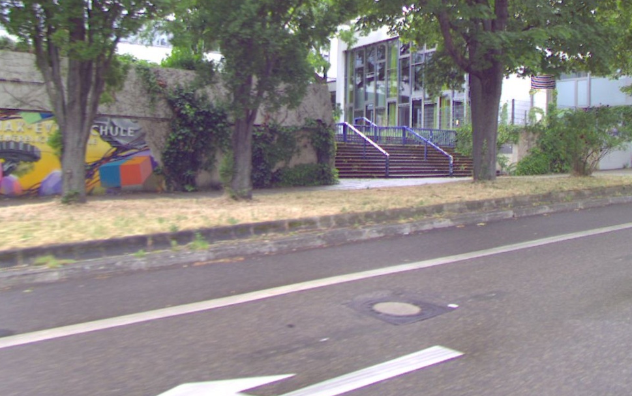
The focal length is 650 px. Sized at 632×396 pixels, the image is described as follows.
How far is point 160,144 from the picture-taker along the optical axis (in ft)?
63.2

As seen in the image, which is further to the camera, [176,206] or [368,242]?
[176,206]

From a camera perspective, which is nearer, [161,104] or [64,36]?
[64,36]

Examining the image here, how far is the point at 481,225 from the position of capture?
11.6 m

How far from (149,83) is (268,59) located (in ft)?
25.1

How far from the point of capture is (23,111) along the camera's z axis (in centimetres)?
1708

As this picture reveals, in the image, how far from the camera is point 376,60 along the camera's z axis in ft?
155

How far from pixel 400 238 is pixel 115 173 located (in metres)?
11.1

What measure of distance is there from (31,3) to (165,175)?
8173mm

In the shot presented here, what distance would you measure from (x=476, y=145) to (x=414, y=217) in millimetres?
7208

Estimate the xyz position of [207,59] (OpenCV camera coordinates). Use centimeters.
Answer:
(-203, -248, 1189)

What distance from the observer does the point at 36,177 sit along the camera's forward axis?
17.4 meters

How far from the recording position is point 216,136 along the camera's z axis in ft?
66.1

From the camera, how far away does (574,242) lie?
9839mm

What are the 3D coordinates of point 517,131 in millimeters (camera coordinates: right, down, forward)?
(9080, -2910, 29344)

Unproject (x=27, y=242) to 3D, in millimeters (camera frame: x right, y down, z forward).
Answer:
(-3414, 494, 7620)

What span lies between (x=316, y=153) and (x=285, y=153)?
1245 millimetres

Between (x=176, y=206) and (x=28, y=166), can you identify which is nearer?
(x=176, y=206)

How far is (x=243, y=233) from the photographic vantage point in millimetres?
9326

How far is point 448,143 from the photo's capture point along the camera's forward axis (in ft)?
106

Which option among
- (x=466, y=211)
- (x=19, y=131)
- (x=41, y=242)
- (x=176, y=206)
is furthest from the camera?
(x=19, y=131)

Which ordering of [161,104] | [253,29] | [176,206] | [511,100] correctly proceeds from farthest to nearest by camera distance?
[511,100] > [161,104] > [176,206] > [253,29]

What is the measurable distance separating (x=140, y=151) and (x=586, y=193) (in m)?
12.2
